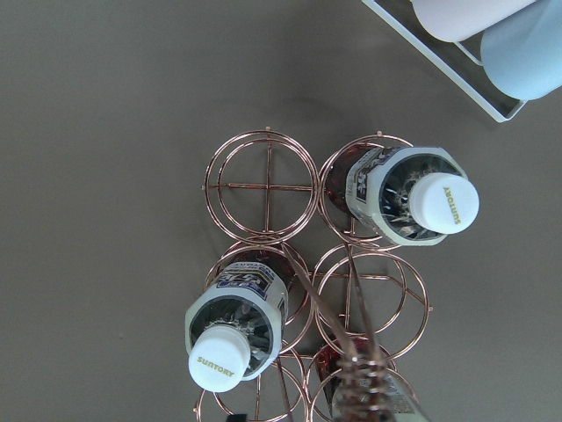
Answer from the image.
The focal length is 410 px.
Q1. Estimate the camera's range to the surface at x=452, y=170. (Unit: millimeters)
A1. Approximately 257 millimeters

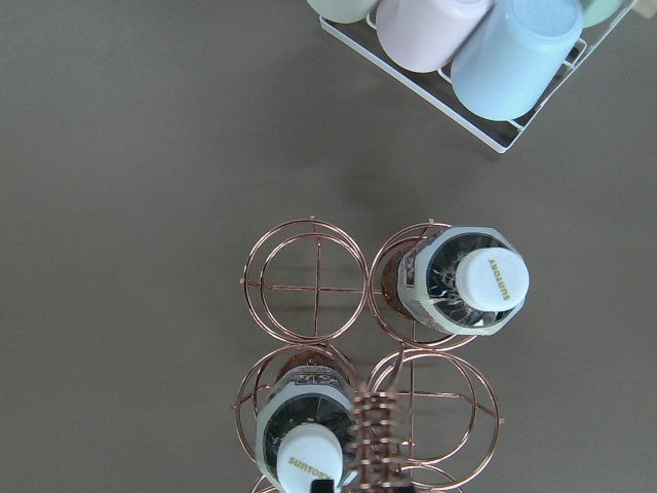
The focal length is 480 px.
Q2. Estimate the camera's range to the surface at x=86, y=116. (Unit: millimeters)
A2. Approximately 497 millimeters

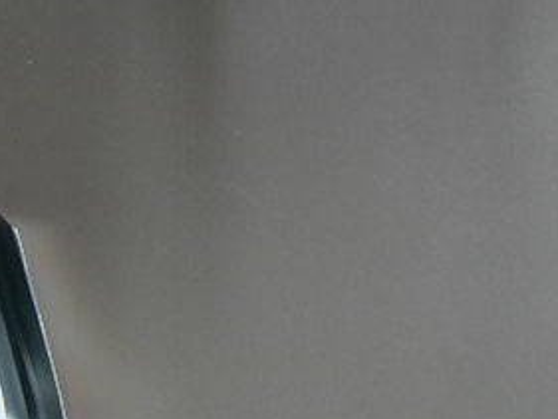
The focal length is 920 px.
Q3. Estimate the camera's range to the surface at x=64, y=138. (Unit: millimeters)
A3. Approximately 336 millimeters

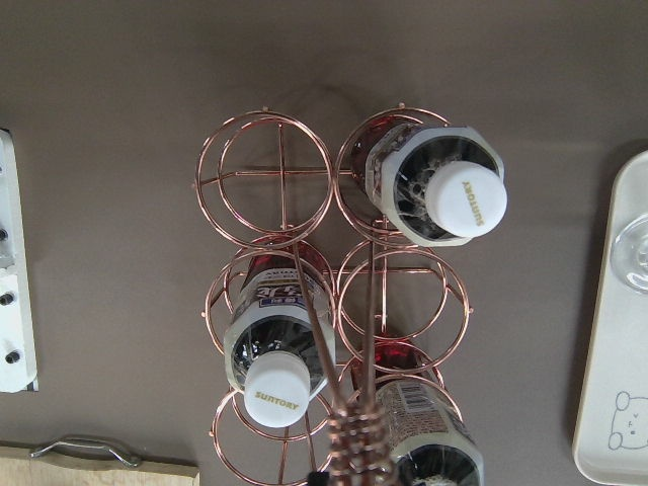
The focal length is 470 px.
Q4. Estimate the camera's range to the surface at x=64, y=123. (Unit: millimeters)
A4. Approximately 417 millimeters

